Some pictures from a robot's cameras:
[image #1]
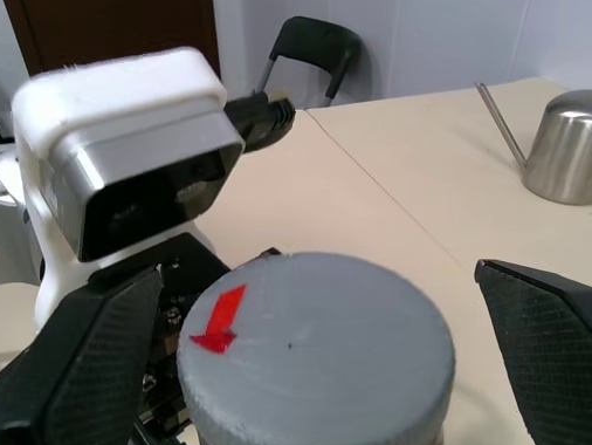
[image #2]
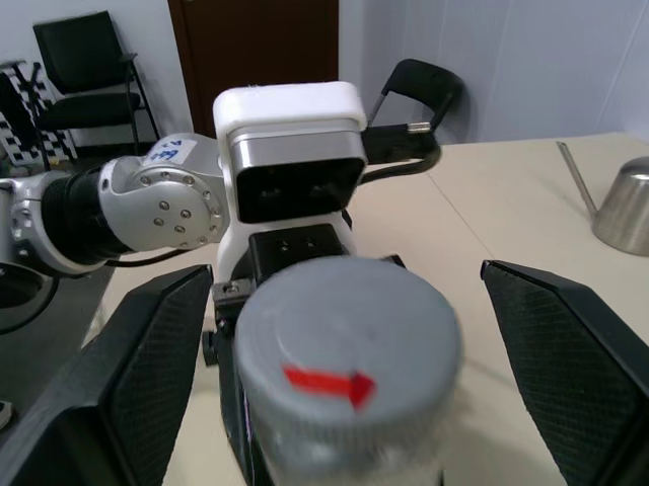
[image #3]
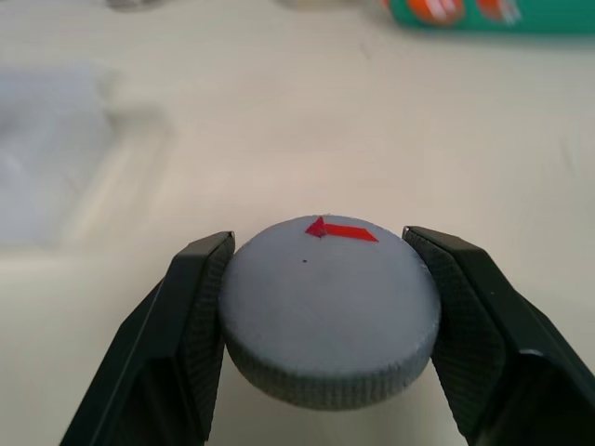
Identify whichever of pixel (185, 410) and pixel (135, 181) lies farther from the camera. pixel (135, 181)
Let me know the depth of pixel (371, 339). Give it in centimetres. 6.8
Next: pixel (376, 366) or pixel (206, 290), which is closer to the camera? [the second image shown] pixel (376, 366)
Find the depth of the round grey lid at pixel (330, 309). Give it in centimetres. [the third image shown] 7.1
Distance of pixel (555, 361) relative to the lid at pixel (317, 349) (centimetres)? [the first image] 3.9
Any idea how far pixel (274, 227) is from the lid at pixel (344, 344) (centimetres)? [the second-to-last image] 9.0
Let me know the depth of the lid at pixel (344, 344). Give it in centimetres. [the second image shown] 7.5
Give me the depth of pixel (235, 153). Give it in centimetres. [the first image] 11.0
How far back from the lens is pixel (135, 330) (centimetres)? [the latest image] 6.3
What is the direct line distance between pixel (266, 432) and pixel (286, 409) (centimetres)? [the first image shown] 0.4
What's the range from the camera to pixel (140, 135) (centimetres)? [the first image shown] 9.5
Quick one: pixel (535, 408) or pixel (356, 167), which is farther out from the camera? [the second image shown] pixel (356, 167)
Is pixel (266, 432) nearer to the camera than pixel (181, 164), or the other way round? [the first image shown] pixel (266, 432)
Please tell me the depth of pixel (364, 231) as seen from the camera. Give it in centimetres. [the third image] 8.7
